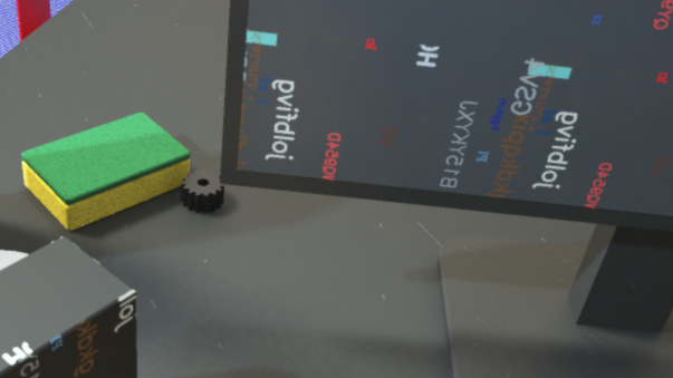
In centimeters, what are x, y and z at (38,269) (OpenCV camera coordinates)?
(-10.3, 2.8, 29.7)

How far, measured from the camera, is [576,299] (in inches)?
21.79

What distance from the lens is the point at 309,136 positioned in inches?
17.85

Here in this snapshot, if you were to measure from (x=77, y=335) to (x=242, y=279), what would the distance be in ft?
0.91

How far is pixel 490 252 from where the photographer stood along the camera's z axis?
59.6 cm

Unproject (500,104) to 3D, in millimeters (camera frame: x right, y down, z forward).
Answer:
(83, -43, 440)

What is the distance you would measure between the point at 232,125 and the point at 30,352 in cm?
20.5

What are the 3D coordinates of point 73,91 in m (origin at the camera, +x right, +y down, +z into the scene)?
(-0.216, -0.079, 0.706)

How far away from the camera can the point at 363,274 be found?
57.6 cm

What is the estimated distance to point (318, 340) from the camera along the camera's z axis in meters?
0.53

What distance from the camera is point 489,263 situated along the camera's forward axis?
1.923 ft

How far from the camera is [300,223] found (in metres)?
0.61

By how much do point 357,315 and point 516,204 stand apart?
0.13 meters

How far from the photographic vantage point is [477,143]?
45.5 centimetres

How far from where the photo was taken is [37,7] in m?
2.12
